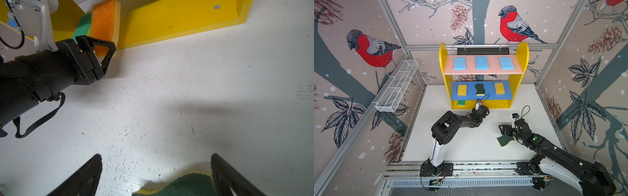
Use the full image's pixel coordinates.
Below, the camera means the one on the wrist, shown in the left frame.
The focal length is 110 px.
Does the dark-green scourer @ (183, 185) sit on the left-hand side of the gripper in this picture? Nope
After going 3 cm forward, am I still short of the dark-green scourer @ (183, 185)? Nope
